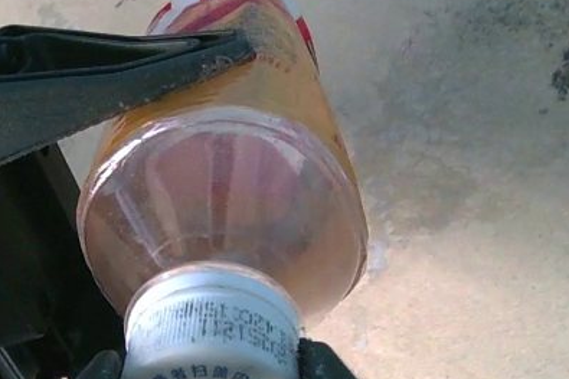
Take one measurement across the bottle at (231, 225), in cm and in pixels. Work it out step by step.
Actual size ≈ 6.2 cm
Opposite edges: (88, 262), (358, 193)
Size in the image = √((358 - 88)² + (262 - 193)²) = 279 px
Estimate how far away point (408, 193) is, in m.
0.319
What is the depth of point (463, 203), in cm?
30.4
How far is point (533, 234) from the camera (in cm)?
28.3
